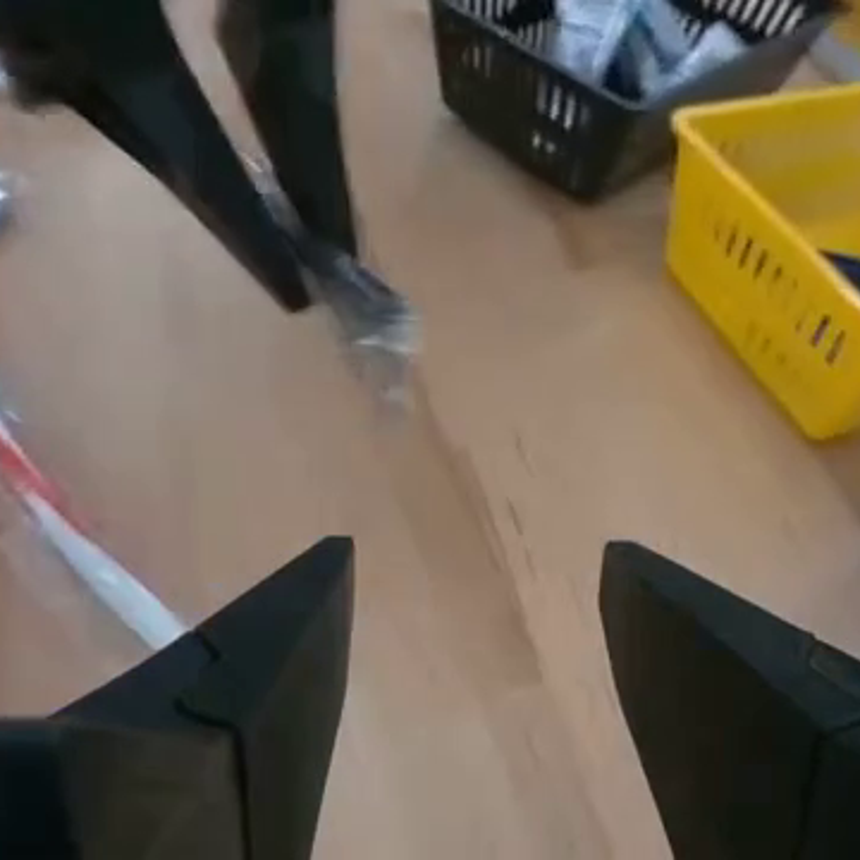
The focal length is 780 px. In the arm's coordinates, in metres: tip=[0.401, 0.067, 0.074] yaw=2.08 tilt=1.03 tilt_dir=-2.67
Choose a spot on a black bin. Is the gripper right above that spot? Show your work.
Black bin: at (584, 134)
Going straight down, the gripper lands at: (444, 752)
Error right in the image: about 0.051 m
Error up in the image: about 0.205 m
Image right, in the arm's axes = (cos(yaw), sin(yaw)) = (cos(2.08), sin(2.08)) = (-0.487, 0.873)
Image up, in the arm's axes = (-sin(yaw), cos(yaw)) = (-0.873, -0.487)
Move = error right * image right + error up * image up = 0.051 * (-0.487, 0.873) + 0.205 * (-0.873, -0.487) = (-0.204, -0.055) m
Target = tip + move = (0.401, 0.067) + (-0.204, -0.055) = (0.197, 0.012) m
Length of the move = sqrt((-0.204)^2 + (-0.055)^2) = 0.211 m
Lined up (within 0.02 m)? 0.211 >= 0.02, so no
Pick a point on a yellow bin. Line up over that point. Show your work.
Yellow bin: at (844, 168)
Going straight down, the gripper lands at: (444, 752)
Error right in the image: about 0.153 m
Error up in the image: about 0.207 m
Image right, in the arm's axes = (cos(yaw), sin(yaw)) = (cos(2.08), sin(2.08)) = (-0.487, 0.873)
Image up, in the arm's axes = (-sin(yaw), cos(yaw)) = (-0.873, -0.487)
Move = error right * image right + error up * image up = 0.153 * (-0.487, 0.873) + 0.207 * (-0.873, -0.487) = (-0.255, 0.033) m
Target = tip + move = (0.401, 0.067) + (-0.255, 0.033) = (0.146, 0.100) m
Length of the move = sqrt((-0.255)^2 + 0.033^2) = 0.257 m
Lined up already (within 0.02 m)? 0.257 >= 0.02, so no
